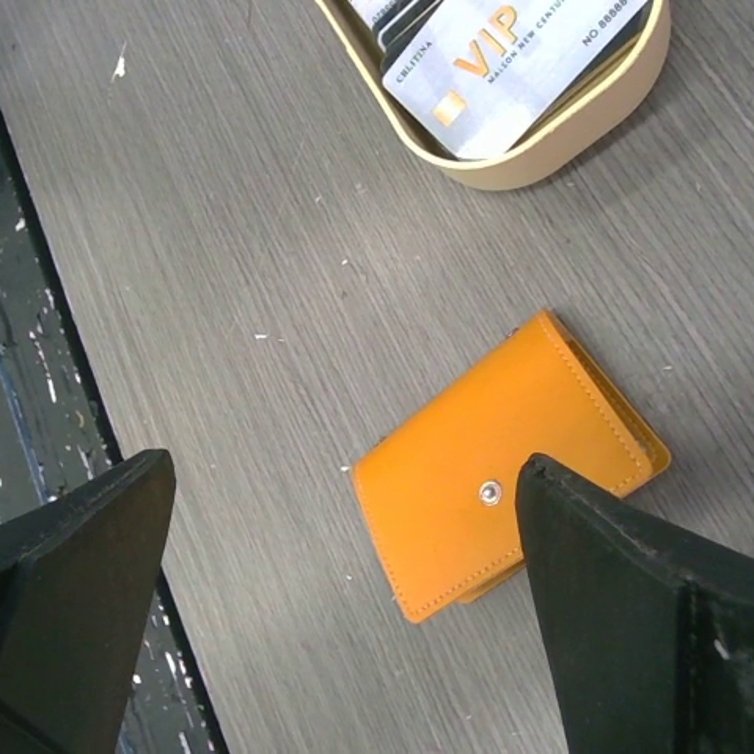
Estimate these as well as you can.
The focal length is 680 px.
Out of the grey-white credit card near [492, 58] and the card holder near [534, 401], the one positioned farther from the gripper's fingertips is the grey-white credit card.
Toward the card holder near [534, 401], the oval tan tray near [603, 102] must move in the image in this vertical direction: down.
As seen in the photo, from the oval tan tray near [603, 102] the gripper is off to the left.
